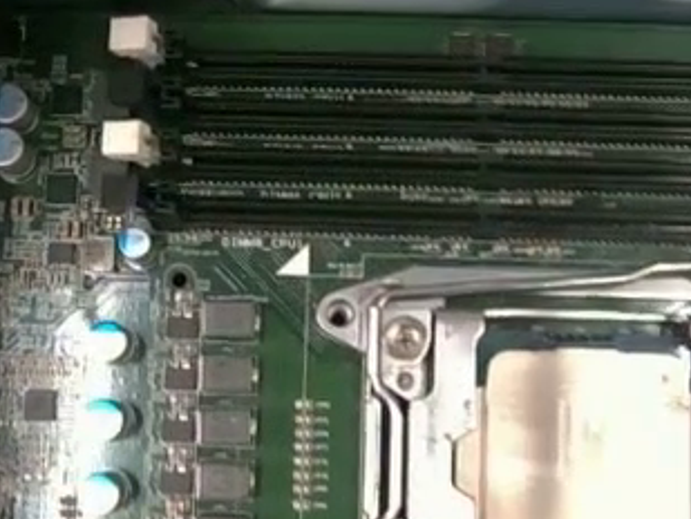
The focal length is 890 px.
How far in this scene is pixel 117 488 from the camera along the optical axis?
16.4 centimetres

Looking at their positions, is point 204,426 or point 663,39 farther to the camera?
point 663,39

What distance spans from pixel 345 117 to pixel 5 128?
0.225 ft

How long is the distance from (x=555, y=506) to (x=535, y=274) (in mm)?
46

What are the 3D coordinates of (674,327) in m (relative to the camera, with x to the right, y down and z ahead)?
(0.065, 0.014, 0.177)

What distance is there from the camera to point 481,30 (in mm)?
190

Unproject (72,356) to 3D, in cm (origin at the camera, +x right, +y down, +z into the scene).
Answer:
(-5.6, 2.0, 17.6)

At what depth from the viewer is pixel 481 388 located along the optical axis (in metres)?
0.172

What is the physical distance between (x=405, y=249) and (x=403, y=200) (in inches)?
0.40

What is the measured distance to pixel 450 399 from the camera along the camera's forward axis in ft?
0.560

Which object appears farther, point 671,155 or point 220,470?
point 671,155

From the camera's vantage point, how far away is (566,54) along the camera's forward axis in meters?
0.190

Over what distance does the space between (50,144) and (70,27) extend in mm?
26

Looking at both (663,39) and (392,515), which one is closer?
(392,515)

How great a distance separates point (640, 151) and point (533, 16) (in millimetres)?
37

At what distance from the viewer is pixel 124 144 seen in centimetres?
16.5

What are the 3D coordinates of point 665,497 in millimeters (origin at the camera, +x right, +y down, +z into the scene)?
(61, 45, 167)

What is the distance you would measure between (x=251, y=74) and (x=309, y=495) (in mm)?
87

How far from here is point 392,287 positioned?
0.587 feet

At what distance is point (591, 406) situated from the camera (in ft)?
0.558

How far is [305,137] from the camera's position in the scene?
18.5 cm
